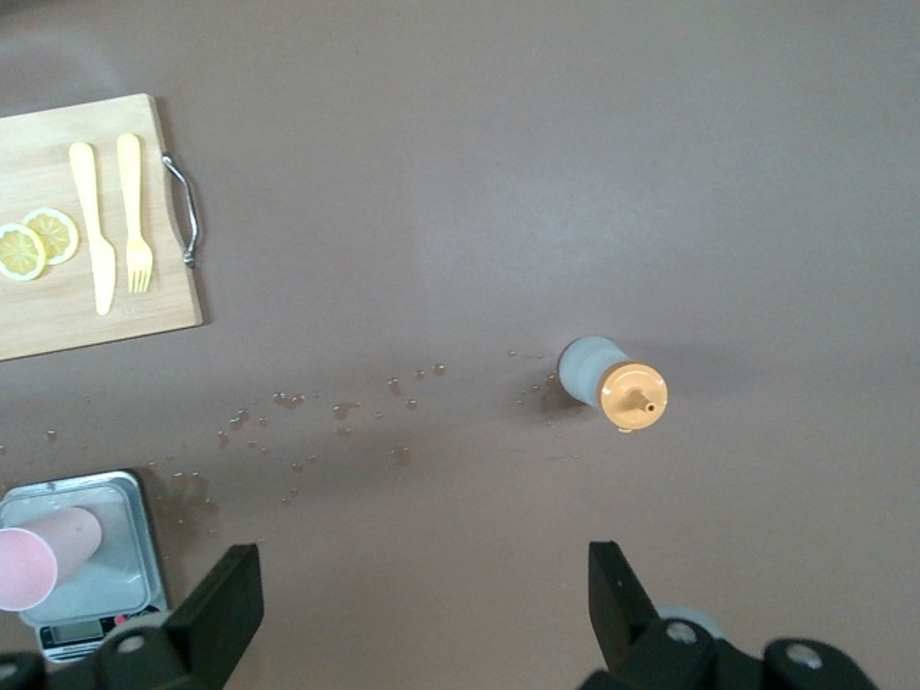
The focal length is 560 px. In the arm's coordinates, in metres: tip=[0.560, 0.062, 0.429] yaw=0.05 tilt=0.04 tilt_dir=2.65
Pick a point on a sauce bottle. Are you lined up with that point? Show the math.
Sauce bottle: at (614, 381)
Spot straight below the gripper: (463, 363)
Offset right in the picture ≈ 0.122 m
Offset up in the picture ≈ 0.005 m, after correcting for the viewing angle (in raw pixels, the point is below the landing spot)
Picture right, in the arm's axes = (cos(yaw), sin(yaw)) = (cos(0.05), sin(0.05)) = (0.999, 0.050)
Picture up, in the arm's axes = (-sin(yaw), cos(yaw)) = (-0.050, 0.999)
Move = offset right · picture right + offset up · picture up = 0.122 · (0.999, 0.050) + 0.005 · (-0.050, 0.999) = (0.122, 0.011) m
New position = tip + move = (0.560, 0.062) + (0.122, 0.011) = (0.682, 0.073) m
Length of the move = √(0.122² + 0.011²) = 0.122 m
Lined up (within 0.02 m)? 0.122 ≥ 0.02, so no
